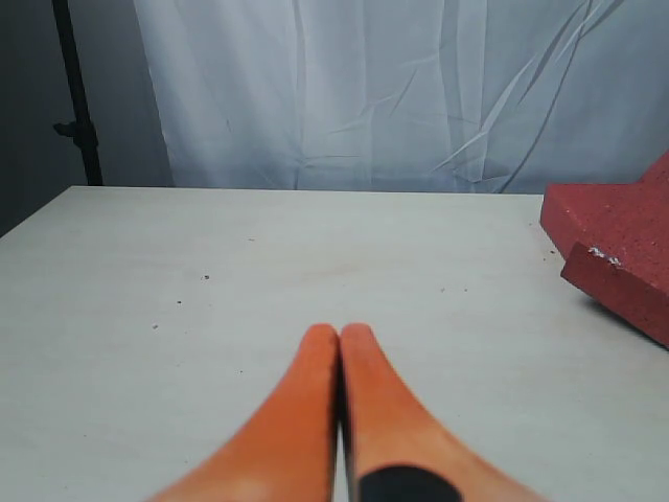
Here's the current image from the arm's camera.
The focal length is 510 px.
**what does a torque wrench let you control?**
how tightly a bolt is turned

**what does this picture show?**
a mostly empty pale surface with a red object at the right edge, a black pole at the left and a wrinkled light sheet hanging behind.

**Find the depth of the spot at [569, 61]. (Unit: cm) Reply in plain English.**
Its depth is about 63.8 centimetres.

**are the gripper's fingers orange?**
yes, they're orange

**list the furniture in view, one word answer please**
table

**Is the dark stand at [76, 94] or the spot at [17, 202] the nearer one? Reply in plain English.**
Pretty sure it's the dark stand at [76, 94].

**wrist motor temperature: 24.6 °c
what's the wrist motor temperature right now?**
the wrist motor is at 24.6 °c.

